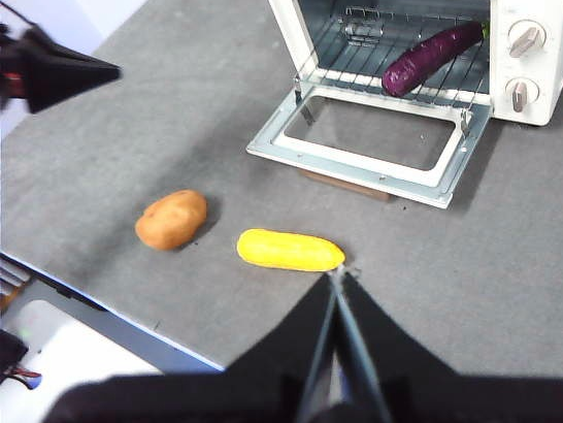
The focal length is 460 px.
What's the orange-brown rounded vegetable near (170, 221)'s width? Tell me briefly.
About 6.2 cm.

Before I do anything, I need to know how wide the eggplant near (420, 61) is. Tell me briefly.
About 3.6 cm across.

